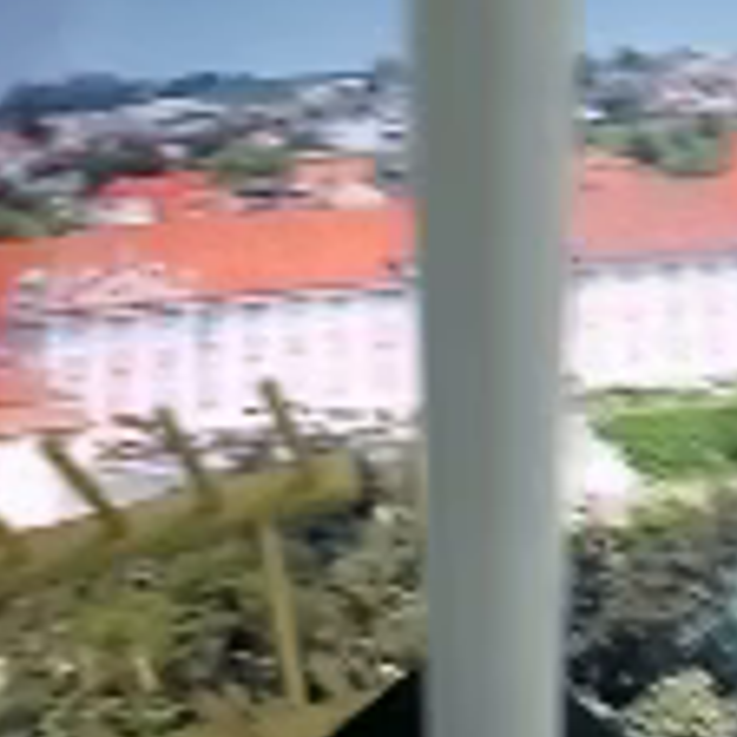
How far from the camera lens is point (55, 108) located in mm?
540

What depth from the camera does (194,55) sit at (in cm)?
54.2

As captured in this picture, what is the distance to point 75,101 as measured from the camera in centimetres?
54.0

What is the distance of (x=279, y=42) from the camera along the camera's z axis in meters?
0.540
